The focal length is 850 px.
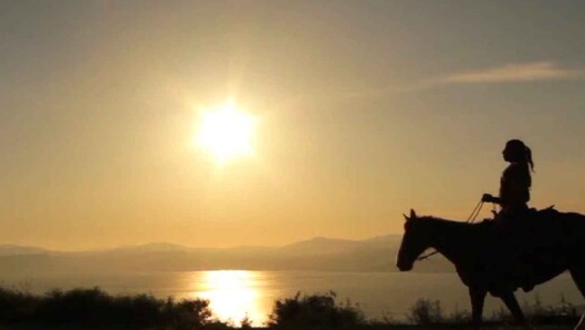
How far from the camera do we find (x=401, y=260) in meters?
12.1

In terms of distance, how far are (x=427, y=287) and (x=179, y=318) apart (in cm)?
4885

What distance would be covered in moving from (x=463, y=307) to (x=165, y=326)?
1034 centimetres

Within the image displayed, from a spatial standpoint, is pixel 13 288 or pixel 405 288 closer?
pixel 13 288

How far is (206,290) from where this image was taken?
67245mm

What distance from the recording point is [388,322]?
707 inches

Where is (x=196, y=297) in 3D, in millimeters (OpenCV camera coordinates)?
(-2448, 3367, 21683)

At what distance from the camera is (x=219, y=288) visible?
76.9m

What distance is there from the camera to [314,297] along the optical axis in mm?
20444

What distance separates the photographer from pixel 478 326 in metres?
11.4

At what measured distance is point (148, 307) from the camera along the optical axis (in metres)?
18.8

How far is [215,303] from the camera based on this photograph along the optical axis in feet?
83.9

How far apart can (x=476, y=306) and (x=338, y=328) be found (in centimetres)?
499

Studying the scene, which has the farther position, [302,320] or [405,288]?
[405,288]

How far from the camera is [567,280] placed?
48712 millimetres

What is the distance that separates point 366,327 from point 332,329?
3.21ft

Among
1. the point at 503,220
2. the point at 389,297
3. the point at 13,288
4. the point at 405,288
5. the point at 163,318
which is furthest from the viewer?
the point at 405,288

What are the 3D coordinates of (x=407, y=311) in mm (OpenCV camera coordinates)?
(2733, 3493, 20423)

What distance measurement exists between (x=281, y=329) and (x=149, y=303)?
3.92 meters

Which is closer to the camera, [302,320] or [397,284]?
[302,320]

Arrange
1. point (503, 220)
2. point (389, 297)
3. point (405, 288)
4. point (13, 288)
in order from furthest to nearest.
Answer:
point (405, 288) > point (389, 297) > point (13, 288) > point (503, 220)

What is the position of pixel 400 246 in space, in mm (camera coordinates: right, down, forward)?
(1520, 1146, 12027)

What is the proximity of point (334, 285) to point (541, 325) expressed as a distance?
210 feet
